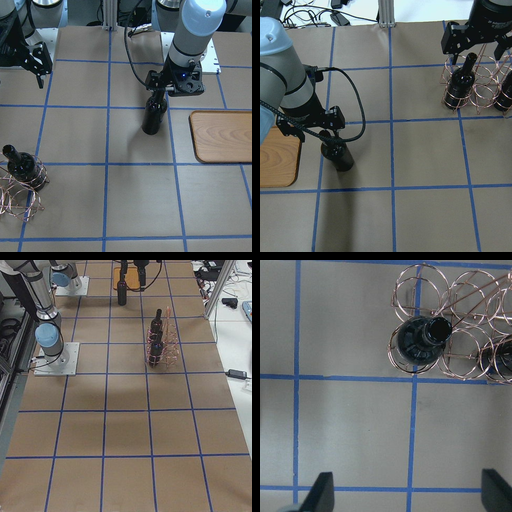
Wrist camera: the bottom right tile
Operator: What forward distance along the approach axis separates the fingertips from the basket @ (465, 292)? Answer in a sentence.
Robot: To be level with the basket @ (465, 292), the gripper must still advance 360 mm.
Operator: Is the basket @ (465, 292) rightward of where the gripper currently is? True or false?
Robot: true
